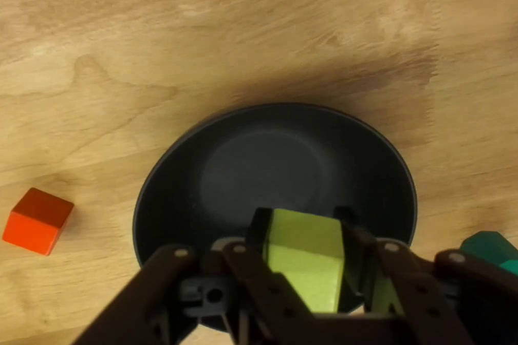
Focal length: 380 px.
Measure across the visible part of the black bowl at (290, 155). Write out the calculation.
True size: about 14.6 cm
Edge pixels: (141, 189), (406, 167)
Apparent size = sqrt((406 - 141)^2 + (189 - 167)^2) = 266 px
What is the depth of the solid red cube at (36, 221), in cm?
27.1
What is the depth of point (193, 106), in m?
0.254
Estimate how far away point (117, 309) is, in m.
0.095
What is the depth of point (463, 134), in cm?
27.3
